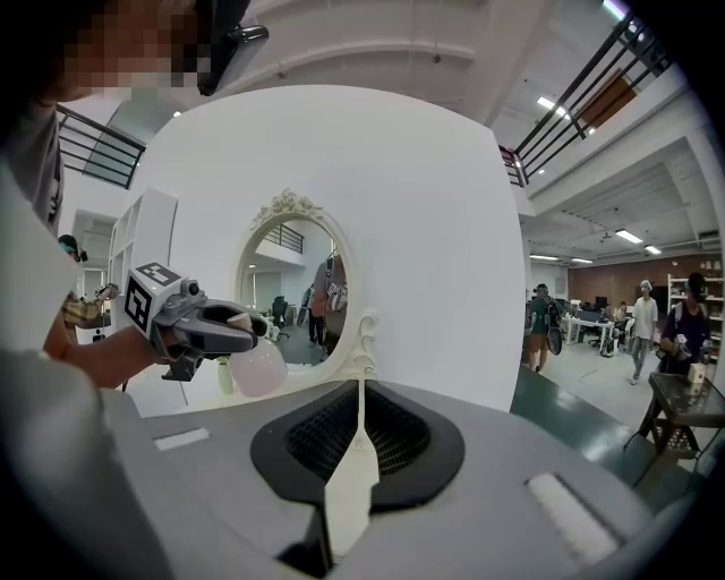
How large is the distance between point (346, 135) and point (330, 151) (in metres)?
0.111

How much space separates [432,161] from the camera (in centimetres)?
56.9

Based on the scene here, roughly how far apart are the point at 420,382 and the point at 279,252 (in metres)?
0.739

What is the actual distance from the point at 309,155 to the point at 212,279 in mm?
701

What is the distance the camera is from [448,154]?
567mm

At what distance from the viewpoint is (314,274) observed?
2.016 feet

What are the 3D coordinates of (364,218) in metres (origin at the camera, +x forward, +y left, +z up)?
(0.581, -0.005, 0.260)

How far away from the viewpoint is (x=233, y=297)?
0.616 m

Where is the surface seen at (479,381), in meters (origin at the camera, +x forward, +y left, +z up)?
(0.567, -0.473, -0.366)

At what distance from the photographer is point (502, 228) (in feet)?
1.843

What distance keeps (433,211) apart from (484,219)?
0.725 ft

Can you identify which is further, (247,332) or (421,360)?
(421,360)

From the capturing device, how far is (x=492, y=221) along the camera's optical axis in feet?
1.849

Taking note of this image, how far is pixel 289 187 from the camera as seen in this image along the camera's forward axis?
60.0 cm

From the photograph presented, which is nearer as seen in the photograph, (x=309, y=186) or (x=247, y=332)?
(x=247, y=332)

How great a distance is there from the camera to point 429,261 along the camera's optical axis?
1.877 feet
